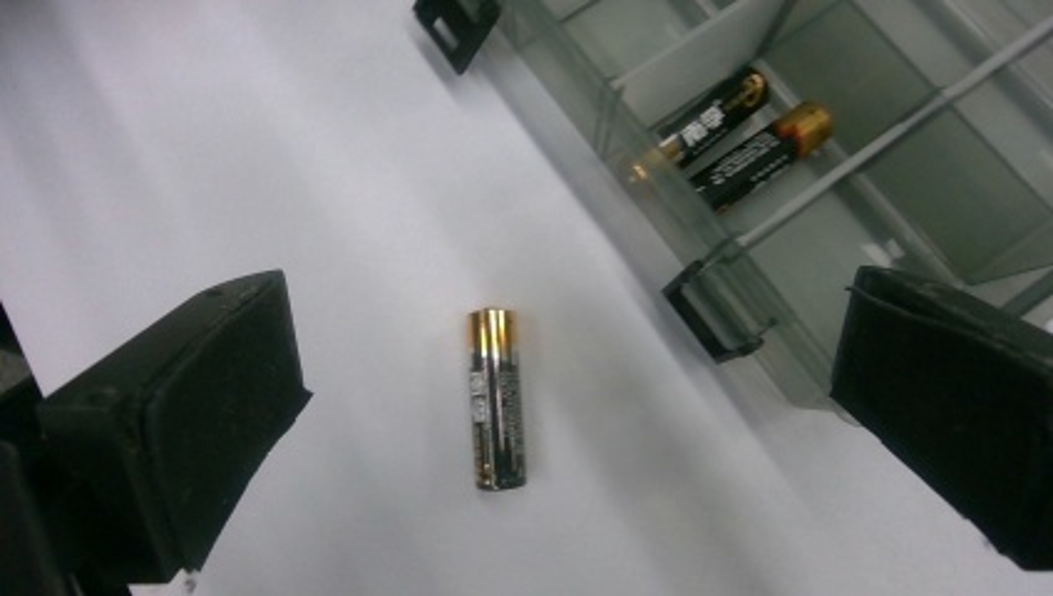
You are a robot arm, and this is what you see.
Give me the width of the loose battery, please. Approx. 0.013m
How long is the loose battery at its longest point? Approx. 0.048m
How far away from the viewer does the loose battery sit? Approx. 0.146m
